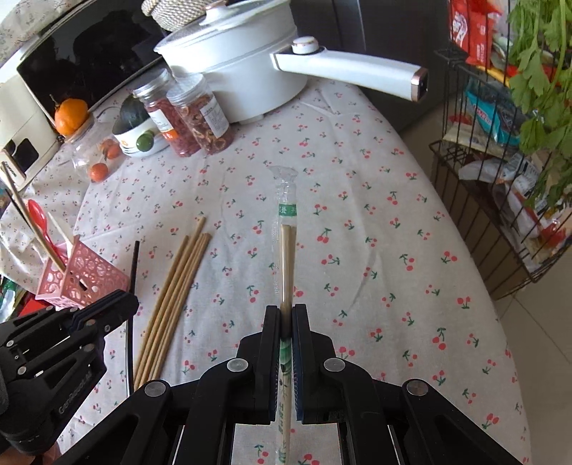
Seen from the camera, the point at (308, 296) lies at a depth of 239 mm.
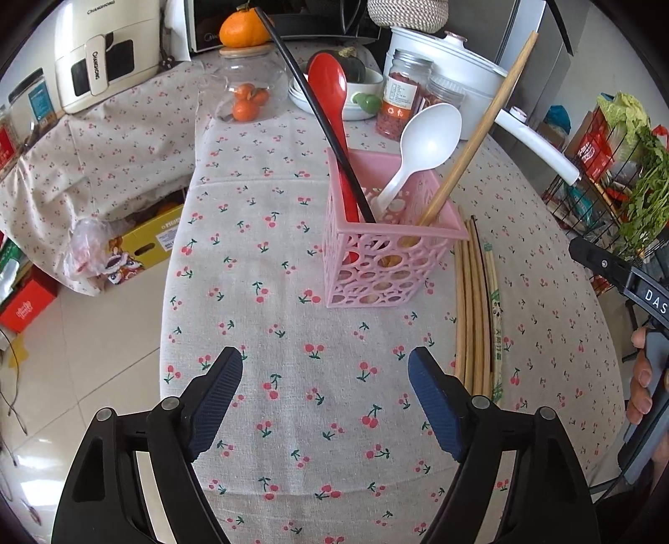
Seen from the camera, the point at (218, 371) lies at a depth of 88 mm.
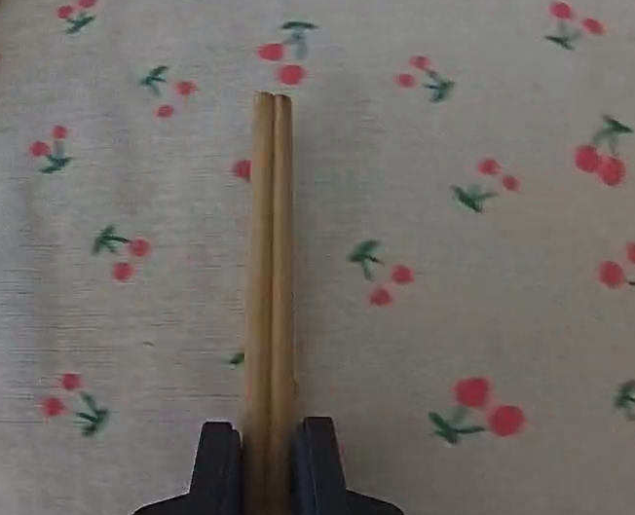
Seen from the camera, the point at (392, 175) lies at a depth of 151 mm.
